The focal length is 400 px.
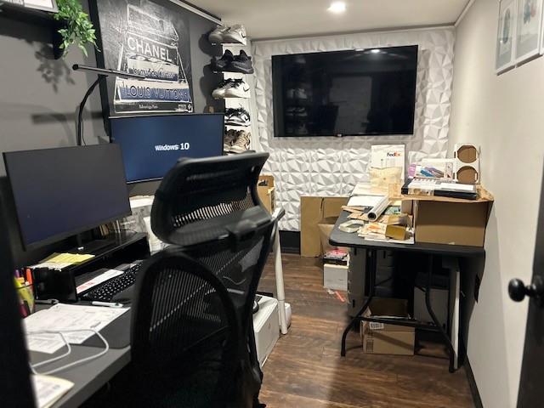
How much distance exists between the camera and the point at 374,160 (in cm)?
386

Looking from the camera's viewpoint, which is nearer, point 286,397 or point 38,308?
point 38,308

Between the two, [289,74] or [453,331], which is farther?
[289,74]

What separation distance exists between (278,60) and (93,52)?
85.7 inches

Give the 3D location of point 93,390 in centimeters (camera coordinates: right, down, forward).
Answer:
(-47, 49, 105)

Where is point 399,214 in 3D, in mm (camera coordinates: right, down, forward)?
(806, 67, 2490)

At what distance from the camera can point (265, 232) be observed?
112 cm

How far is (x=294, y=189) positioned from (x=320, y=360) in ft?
7.04

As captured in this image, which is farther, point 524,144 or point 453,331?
point 453,331

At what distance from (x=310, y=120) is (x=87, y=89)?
2.36 meters

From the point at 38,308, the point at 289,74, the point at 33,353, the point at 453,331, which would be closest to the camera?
the point at 33,353

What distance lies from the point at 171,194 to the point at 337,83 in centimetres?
330

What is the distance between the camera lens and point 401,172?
3.70 meters

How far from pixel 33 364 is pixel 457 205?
1.93 metres

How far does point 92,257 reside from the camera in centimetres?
169

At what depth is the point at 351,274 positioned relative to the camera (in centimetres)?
272

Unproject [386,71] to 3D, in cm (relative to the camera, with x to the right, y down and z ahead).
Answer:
(107, -123, 369)

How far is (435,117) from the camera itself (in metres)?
3.77

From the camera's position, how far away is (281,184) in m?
4.29

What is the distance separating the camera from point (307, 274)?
12.3 feet

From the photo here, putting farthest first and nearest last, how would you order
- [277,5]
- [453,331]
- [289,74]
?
[289,74], [277,5], [453,331]

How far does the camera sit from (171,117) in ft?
7.63

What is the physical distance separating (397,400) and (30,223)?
1.94m
